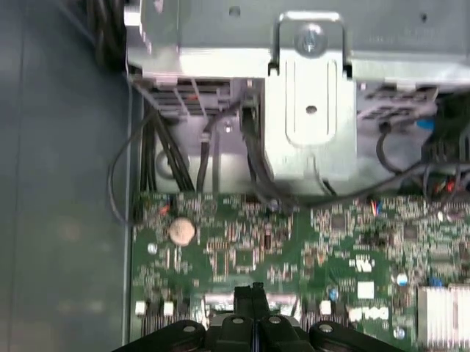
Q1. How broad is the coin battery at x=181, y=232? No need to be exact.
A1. approximately 2 centimeters

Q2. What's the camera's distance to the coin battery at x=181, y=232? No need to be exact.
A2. approximately 22 centimeters

